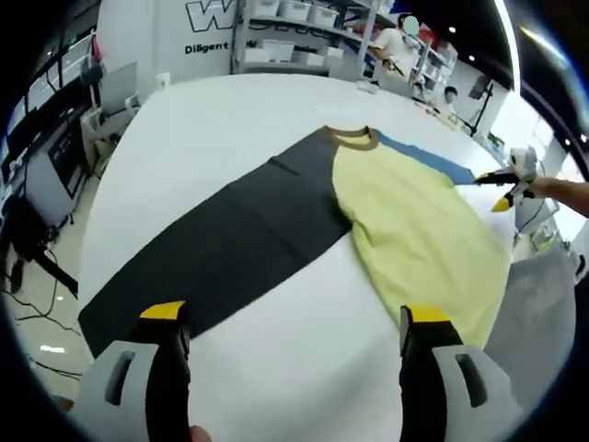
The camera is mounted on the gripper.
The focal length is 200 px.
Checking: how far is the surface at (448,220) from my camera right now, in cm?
25.9 centimetres
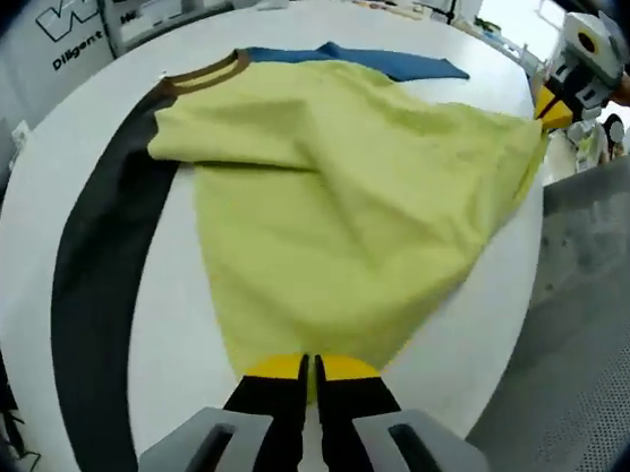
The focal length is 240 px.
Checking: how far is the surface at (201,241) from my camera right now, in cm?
14.5 centimetres
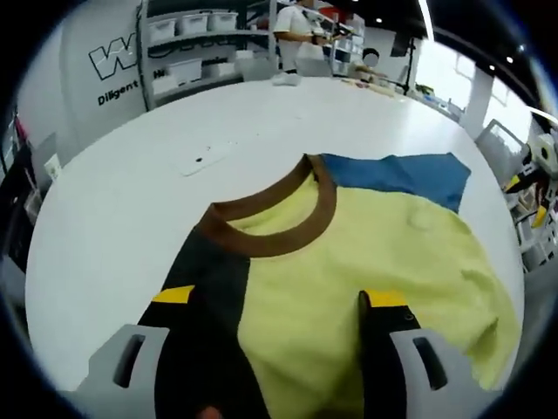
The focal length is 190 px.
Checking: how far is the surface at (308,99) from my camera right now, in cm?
49.0 centimetres
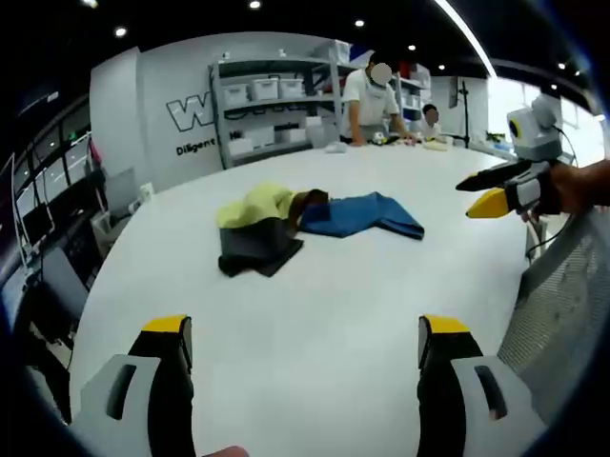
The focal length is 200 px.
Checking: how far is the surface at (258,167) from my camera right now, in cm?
91.7 centimetres
